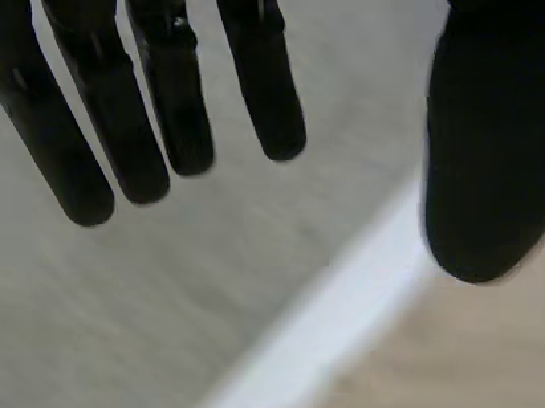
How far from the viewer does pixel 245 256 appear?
737 millimetres

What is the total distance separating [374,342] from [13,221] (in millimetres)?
445

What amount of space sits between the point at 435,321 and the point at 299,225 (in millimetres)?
320

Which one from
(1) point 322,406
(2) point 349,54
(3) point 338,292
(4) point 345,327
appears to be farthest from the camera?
(2) point 349,54

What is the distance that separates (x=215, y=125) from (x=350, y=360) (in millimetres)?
385

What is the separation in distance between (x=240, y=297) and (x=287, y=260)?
9.1cm

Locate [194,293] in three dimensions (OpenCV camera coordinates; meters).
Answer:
(-0.106, 0.122, 0.696)

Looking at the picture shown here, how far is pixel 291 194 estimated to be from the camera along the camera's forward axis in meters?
0.784

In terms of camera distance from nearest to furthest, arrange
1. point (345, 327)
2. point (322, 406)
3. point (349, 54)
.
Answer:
point (322, 406)
point (345, 327)
point (349, 54)

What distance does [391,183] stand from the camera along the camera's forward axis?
0.867 metres

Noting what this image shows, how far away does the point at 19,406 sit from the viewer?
58.2cm

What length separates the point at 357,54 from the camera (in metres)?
0.879

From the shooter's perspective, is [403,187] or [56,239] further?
[403,187]

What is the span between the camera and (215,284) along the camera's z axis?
0.711 metres

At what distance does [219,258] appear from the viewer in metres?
0.720

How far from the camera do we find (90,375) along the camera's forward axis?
0.621 meters

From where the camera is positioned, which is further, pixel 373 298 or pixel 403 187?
pixel 403 187

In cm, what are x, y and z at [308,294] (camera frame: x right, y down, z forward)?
(5.3, 13.6, 77.0)

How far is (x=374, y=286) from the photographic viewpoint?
653 millimetres

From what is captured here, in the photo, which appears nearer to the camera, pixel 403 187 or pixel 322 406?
pixel 322 406

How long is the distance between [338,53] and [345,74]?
36mm

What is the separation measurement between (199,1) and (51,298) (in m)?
0.466

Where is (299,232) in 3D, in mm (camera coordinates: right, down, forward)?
(39, 44, 779)
